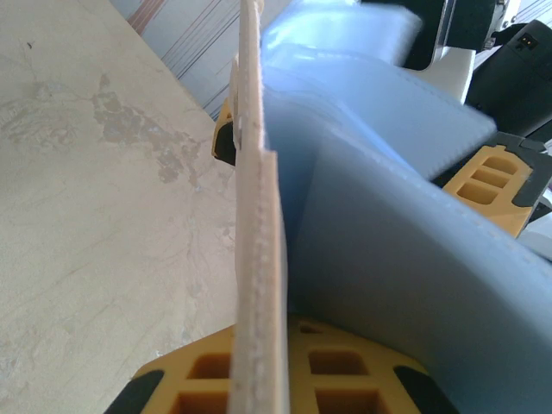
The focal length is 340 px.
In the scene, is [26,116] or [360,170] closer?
[360,170]

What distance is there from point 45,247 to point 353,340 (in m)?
0.315

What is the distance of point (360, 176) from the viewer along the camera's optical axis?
2.52 inches

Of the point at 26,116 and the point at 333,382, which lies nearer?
the point at 333,382

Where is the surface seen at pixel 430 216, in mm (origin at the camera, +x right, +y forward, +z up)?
(29, 61, -2)

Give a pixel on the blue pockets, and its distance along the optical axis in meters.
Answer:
(388, 216), 0.063 meters

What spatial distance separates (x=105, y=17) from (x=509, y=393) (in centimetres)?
64.6

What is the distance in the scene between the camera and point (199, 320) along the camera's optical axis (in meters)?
0.389

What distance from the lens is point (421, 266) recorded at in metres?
0.063

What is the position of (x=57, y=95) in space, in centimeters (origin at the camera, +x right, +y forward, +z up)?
(-24.9, 38.5, 12.7)

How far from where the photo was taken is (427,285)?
0.063 meters

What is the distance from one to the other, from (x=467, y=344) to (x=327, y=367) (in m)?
0.027

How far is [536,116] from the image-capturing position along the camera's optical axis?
203 mm

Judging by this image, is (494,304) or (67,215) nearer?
(494,304)

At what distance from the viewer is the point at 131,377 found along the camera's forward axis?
11.83 inches

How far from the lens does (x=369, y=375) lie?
0.061 meters

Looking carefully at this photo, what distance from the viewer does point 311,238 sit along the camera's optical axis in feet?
0.244

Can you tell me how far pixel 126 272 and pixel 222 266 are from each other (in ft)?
0.470
